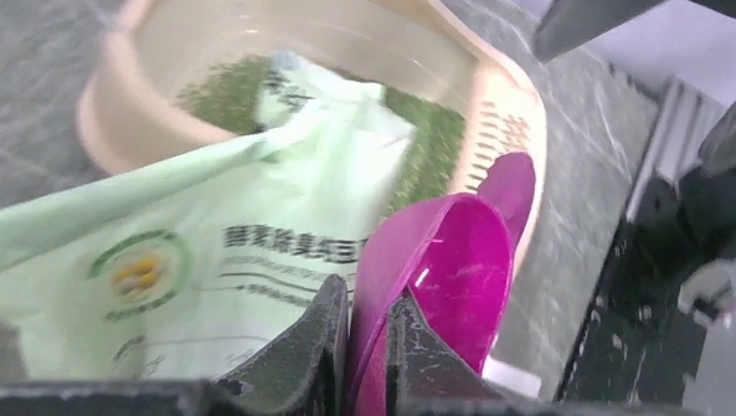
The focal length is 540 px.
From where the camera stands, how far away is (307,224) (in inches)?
10.16

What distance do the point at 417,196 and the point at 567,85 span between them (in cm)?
29.0

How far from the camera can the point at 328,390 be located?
0.074 metres

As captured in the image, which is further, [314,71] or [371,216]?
[314,71]

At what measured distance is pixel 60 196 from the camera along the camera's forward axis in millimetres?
208

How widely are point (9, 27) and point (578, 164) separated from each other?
589 millimetres

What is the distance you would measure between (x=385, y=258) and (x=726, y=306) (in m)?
0.569

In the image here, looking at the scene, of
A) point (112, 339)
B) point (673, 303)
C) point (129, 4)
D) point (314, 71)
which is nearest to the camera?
point (112, 339)

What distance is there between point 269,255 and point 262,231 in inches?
0.49

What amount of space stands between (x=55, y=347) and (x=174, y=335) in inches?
2.16

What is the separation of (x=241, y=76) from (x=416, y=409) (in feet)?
1.769

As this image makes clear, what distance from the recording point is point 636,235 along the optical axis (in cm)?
56.6

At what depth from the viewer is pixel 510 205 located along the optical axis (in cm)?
22.7

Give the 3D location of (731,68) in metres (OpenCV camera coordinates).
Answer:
(0.477, -0.183, 0.678)

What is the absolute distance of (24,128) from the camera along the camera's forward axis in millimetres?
467

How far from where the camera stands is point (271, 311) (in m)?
0.270

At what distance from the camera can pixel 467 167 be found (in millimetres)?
459

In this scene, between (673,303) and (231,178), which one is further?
(673,303)

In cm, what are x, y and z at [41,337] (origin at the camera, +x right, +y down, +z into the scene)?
(-13.3, 5.3, 22.4)

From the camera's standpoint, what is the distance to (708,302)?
1.810 ft

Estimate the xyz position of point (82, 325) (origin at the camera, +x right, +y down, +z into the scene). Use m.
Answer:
(-0.120, 0.050, 0.229)

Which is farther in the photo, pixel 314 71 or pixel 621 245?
pixel 621 245

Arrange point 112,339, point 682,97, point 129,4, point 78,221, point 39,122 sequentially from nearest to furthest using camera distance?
point 78,221 → point 112,339 → point 129,4 → point 39,122 → point 682,97
